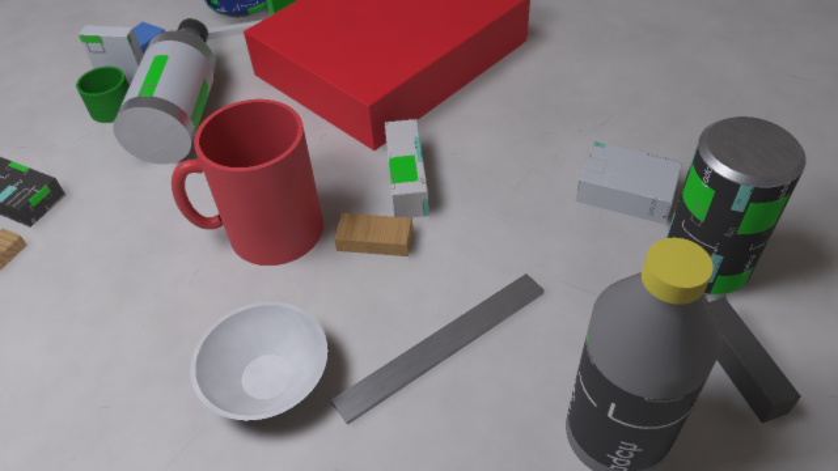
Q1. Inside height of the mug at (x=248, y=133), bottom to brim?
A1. 99 mm.

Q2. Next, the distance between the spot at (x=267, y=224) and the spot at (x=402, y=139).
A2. 149 mm.

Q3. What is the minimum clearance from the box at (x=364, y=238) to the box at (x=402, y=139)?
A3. 10 mm.

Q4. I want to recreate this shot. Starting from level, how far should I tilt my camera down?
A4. 49°.

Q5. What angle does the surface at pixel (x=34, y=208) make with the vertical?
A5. 0°.

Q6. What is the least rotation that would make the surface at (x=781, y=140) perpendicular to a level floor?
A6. 90°.

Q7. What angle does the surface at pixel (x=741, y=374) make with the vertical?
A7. 1°.

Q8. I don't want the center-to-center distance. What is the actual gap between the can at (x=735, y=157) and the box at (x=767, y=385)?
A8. 16 mm.

